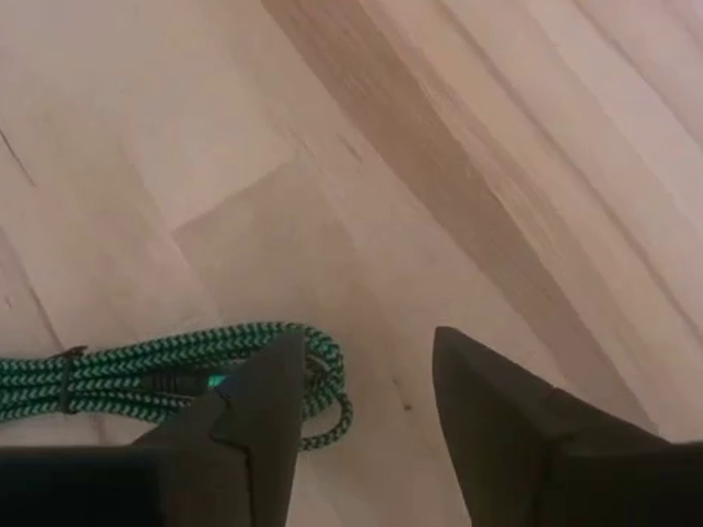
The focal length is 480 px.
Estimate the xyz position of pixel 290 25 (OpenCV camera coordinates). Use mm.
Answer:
(-21, -82, 162)

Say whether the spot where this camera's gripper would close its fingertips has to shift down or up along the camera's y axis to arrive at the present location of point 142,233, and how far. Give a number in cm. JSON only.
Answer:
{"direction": "up", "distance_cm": 2.9}

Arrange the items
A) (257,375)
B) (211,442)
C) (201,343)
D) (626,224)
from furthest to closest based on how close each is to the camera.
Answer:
(626,224)
(201,343)
(257,375)
(211,442)

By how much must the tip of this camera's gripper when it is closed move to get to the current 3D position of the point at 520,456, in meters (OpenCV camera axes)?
(0.020, 0.009, -0.039)

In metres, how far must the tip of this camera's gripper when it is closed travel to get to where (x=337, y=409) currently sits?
0.038

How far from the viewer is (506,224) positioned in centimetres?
15.4

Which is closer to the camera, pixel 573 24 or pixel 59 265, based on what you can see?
pixel 59 265

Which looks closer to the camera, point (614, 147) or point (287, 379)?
point (287, 379)

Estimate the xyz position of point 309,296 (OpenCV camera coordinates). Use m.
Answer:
(-0.013, 0.010, 0.148)

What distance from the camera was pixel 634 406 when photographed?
14.7cm

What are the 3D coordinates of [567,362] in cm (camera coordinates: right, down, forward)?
(6.6, 3.0, 14.8)

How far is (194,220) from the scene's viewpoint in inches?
5.91

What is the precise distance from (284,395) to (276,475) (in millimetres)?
12

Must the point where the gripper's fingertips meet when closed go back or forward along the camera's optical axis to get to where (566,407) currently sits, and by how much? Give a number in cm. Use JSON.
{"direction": "back", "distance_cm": 3.9}

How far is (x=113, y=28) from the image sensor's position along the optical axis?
159 mm

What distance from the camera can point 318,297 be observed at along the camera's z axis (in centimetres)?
14.8

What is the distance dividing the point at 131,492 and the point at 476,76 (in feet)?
0.529

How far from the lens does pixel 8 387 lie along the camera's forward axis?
13.1 cm

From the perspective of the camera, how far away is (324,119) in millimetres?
157

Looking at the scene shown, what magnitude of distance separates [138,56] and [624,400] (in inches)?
7.55

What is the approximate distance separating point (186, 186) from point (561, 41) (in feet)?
0.444

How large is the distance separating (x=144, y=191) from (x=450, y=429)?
0.385 ft

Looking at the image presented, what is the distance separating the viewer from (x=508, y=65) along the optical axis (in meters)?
0.163

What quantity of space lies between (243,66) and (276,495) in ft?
0.444

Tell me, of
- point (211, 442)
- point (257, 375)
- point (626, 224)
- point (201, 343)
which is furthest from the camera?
point (626, 224)

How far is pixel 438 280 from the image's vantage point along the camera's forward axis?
150 millimetres

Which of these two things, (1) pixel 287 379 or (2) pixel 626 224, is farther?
(2) pixel 626 224
